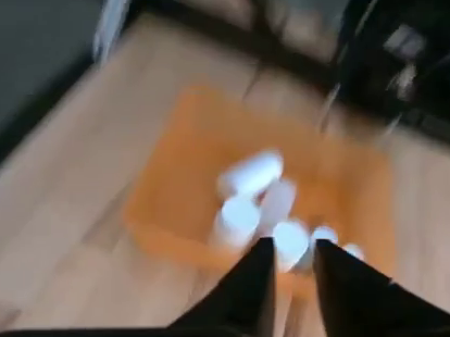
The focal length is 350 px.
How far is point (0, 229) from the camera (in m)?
0.308
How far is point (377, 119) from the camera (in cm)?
55.3
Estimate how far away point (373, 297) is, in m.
0.068
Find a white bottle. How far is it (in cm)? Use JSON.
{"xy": [253, 173], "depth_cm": 37.7}
